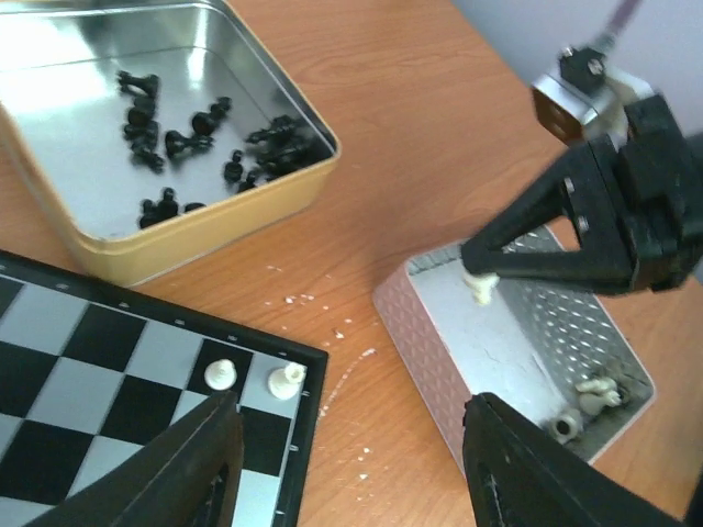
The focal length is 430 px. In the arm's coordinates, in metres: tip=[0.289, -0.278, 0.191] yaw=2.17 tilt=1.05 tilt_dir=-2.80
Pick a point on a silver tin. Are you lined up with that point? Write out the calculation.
Silver tin: at (500, 351)
Spot straight below the gripper: (224, 487)
Gap right in the picture ≈ 0.206 m
Gap up in the picture ≈ 0.105 m
Picture right, in the arm's axes = (cos(yaw), sin(yaw)) = (cos(2.17), sin(2.17)) = (-0.564, 0.826)
Picture up, in the arm's axes = (-sin(yaw), cos(yaw)) = (-0.826, -0.564)
Move = gap right · picture right + gap up · picture up = 0.206 · (-0.564, 0.826) + 0.105 · (-0.826, -0.564) = (-0.203, 0.111) m
Goal = tip + move = (0.289, -0.278) + (-0.203, 0.111) = (0.086, -0.167) m
Length of the move = √((-0.203)² + 0.111²) = 0.231 m
Lined up (within 0.02 m)? 0.231 ≥ 0.02, so no
